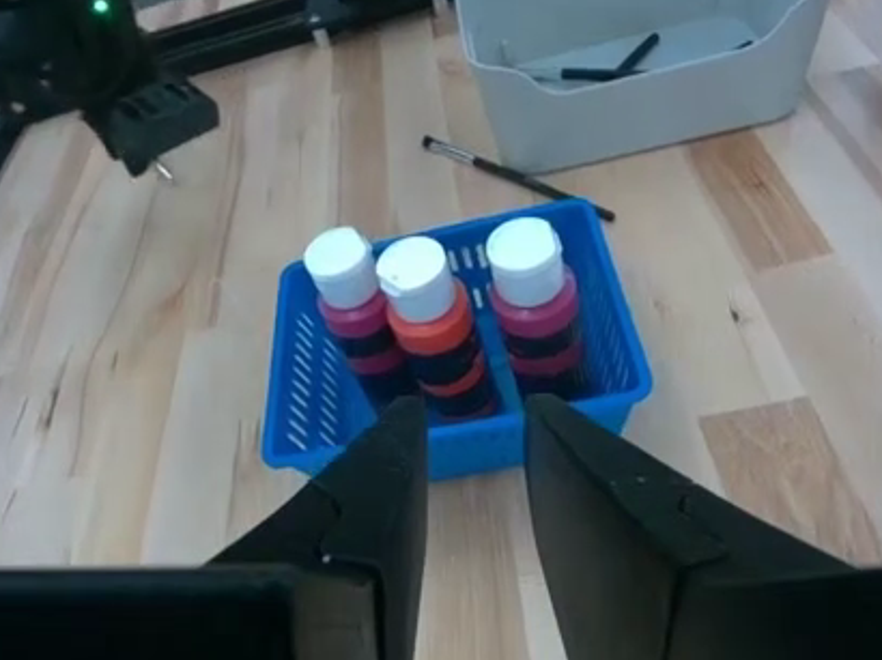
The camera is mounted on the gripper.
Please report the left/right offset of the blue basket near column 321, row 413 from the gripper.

Left 5.6 cm

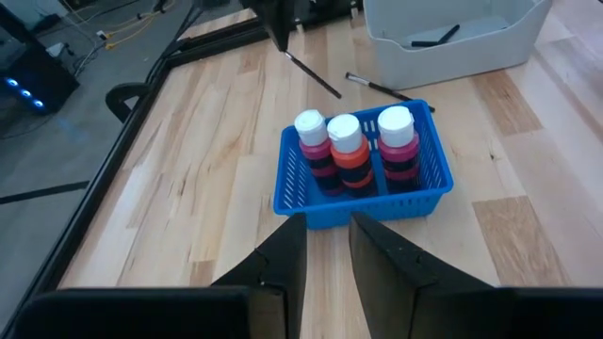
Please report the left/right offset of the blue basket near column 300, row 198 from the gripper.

Left 1.4 cm

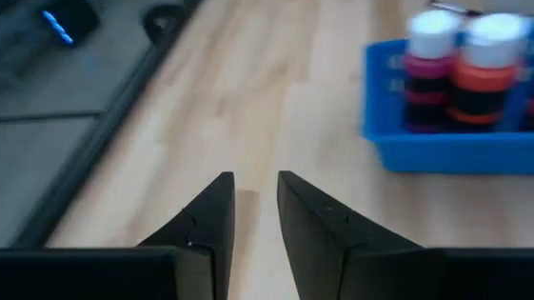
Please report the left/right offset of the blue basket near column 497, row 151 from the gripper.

Right 15.7 cm

